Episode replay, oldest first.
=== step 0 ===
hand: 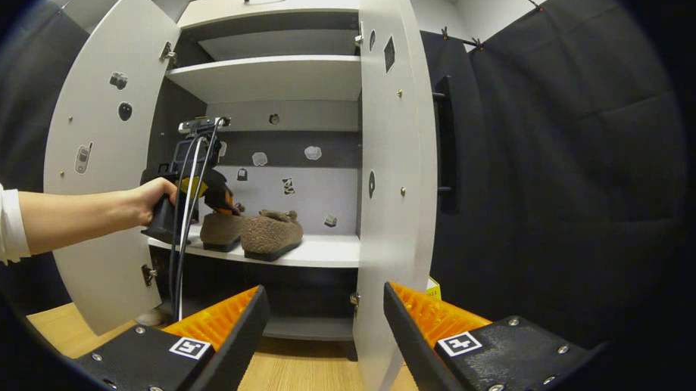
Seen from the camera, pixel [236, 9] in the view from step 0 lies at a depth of 37 centimeters.
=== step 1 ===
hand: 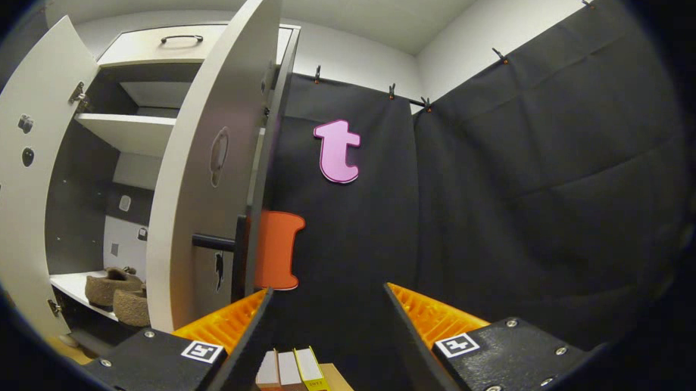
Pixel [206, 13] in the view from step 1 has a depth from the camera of 107 centimeters.
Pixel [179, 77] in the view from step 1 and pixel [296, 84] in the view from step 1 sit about 62 centimeters from each other.
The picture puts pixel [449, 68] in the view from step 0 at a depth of 86 centimeters.
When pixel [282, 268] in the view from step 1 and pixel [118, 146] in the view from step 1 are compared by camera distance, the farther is pixel [282, 268] in the view from step 1.
